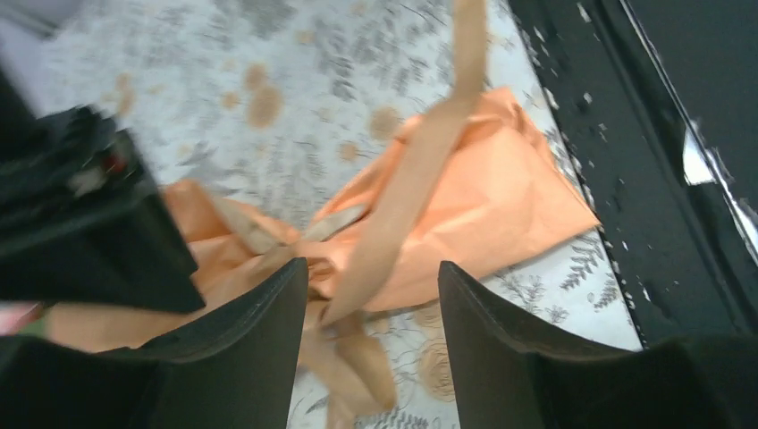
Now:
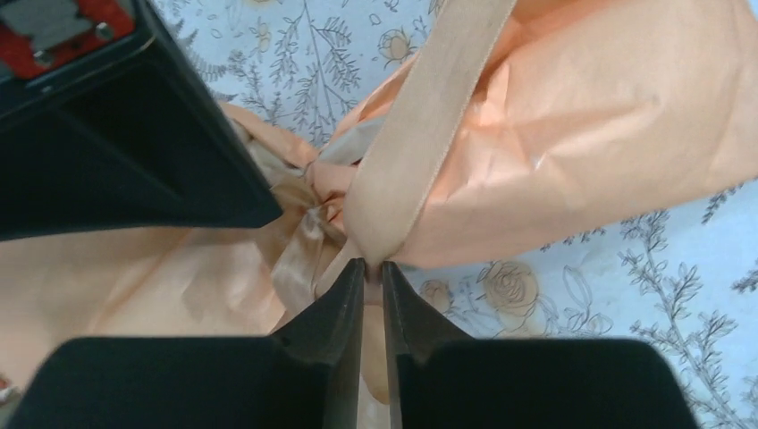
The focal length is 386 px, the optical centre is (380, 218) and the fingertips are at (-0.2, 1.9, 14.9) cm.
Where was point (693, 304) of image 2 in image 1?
[541, 303]
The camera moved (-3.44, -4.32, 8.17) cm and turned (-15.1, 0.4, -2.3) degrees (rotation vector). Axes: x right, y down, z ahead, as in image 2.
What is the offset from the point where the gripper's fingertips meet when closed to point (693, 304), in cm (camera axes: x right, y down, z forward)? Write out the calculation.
Match in image 1: (541, 303)
Lens distortion: small
Corrected for the turn = (541, 303) rotated by (15.1, -0.4, 2.3) degrees = (533, 206)
Shift in x = 533 − 693 = -160 px
Pixels from centre = 533 − 380 = 153 px
Depth = (focal length × move right − pixels from centre × move ahead) / shift = (386 × (-3.44) − 153 × 8.17) / (-160) = (-1327.84 − 1250.01) / (-160) = -2577.85 / (-160) = 16.1 cm
Right of the camera = (x − centre x) × depth / focal length = (693 − 380) × 16.1 / 386 = 13.1 cm
Down from the camera = (y − centre y) × depth / focal length = (304 − 218) × 16.1 / 386 = 3.6 cm
From the fingertips = (right, down, depth) − fingertips = (13.1, 3.6, 16.1) − (-0.2, 1.9, 14.9) = (13.3, 1.7, 1.2) cm
If I closed now, would that point be between the fingertips? no
